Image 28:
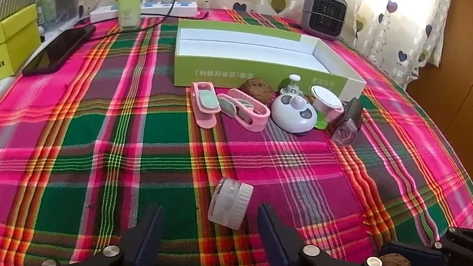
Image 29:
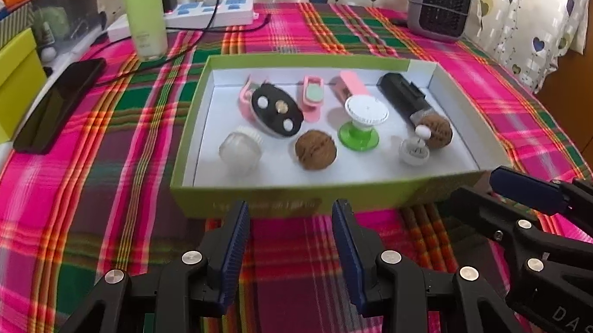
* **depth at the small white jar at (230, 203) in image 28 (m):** 0.112
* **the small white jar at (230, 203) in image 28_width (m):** 0.019
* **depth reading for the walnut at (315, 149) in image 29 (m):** 0.174
